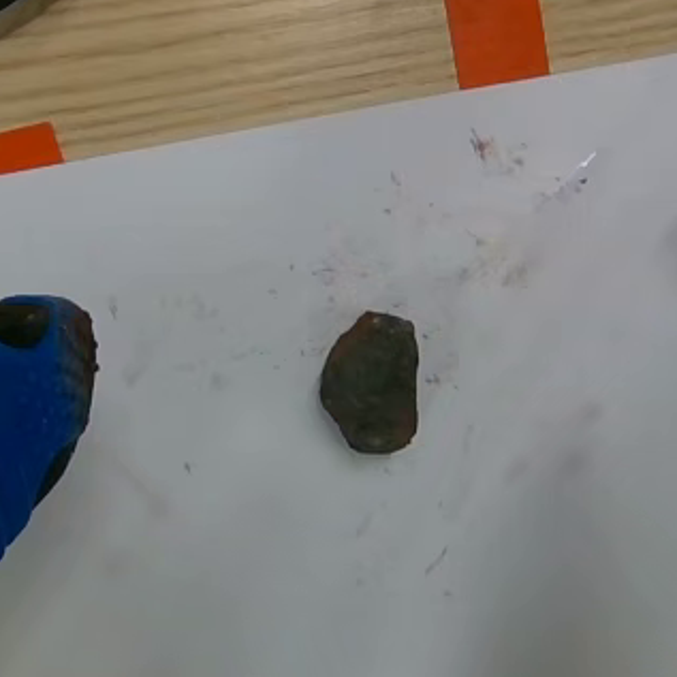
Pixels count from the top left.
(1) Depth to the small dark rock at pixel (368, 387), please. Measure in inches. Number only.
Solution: 6.5
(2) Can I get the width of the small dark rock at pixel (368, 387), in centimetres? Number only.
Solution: 1.9
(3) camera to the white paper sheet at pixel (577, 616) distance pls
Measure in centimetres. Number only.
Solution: 19.5
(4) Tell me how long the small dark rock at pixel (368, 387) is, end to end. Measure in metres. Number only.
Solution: 0.029
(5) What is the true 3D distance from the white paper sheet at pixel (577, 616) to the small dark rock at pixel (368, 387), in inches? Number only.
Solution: 3.1
